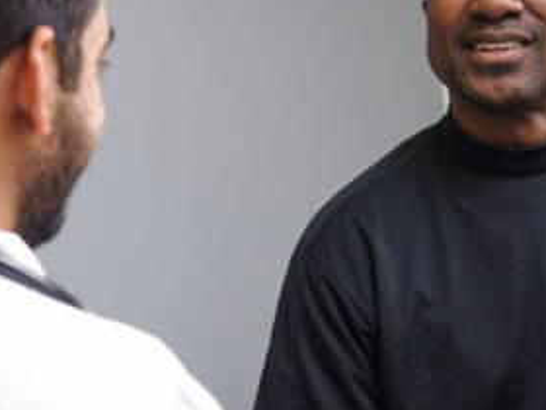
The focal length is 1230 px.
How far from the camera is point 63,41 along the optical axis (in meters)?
0.83

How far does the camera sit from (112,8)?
226cm

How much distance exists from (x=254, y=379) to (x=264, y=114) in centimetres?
53

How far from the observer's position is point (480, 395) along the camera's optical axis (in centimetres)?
146

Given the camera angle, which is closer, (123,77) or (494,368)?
(494,368)

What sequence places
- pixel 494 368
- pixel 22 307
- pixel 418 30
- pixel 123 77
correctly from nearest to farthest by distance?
pixel 22 307, pixel 494 368, pixel 123 77, pixel 418 30

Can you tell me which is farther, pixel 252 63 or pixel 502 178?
pixel 252 63

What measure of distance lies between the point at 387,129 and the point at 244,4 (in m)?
0.44

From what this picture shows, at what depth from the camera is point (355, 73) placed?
8.53 feet

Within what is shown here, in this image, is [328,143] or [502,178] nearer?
[502,178]

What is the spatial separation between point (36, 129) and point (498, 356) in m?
0.81

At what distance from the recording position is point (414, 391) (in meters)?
1.47

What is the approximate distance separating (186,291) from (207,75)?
42 centimetres

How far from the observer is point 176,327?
231 cm

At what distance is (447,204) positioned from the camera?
5.09ft

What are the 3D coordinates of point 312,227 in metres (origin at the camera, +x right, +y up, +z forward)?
(0.05, -0.03, 1.56)

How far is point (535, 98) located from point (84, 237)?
3.19 ft

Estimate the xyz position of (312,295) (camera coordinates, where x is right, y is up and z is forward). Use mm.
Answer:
(49, -111, 1506)

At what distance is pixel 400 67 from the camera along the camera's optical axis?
2666 millimetres

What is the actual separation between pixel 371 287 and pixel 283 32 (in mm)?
1098

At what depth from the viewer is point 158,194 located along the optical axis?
2.31 meters

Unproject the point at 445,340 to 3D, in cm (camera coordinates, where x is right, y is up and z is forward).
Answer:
(21, -16, 148)

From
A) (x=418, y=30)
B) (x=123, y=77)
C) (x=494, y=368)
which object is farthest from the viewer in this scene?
(x=418, y=30)
